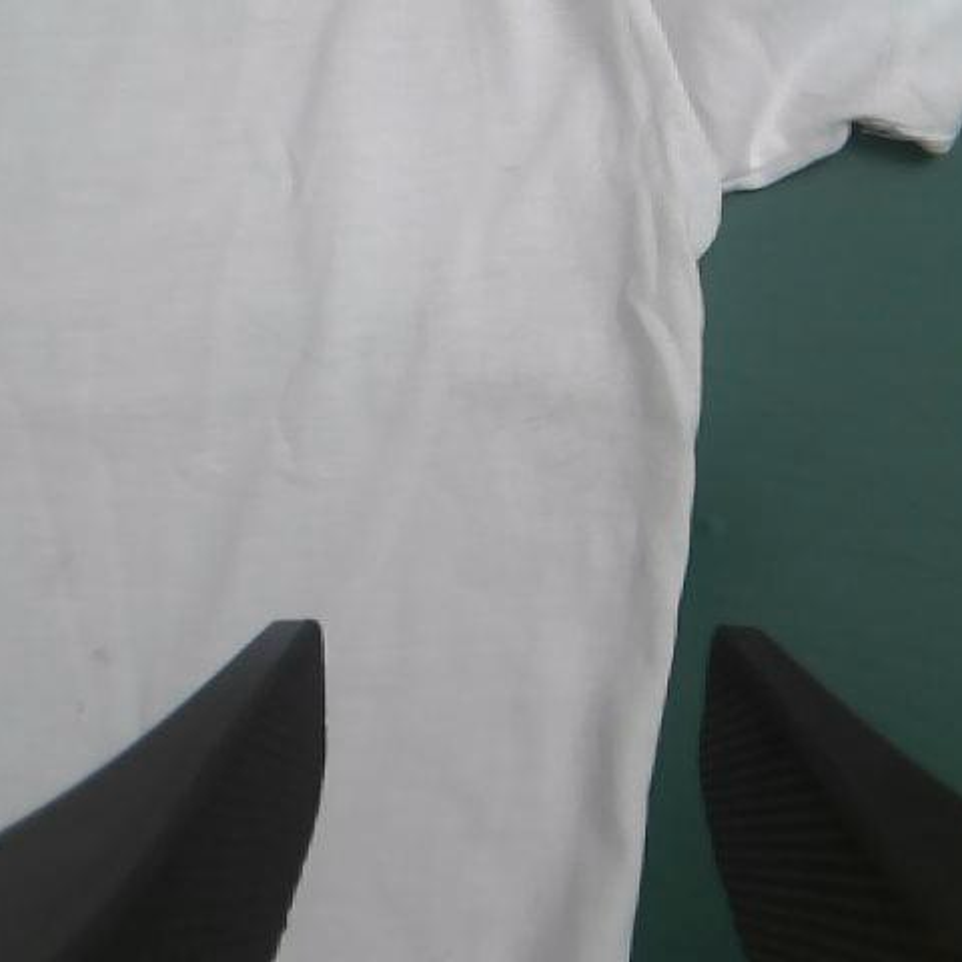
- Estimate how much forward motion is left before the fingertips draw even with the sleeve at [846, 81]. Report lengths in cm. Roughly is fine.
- The sleeve at [846, 81] lies ahead of the gripper tips, along the gripper axis, by 16 centimetres.
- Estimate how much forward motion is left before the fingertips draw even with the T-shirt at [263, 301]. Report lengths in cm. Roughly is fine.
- The T-shirt at [263, 301] lies ahead of the gripper tips, along the gripper axis, by 14 centimetres.
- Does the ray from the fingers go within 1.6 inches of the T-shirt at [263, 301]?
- no
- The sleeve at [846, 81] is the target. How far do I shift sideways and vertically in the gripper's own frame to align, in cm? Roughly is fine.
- To line the gripper up with the sleeve at [846, 81] in its own frame, it should move 8 centimetres to the right and 7 centimetres up.
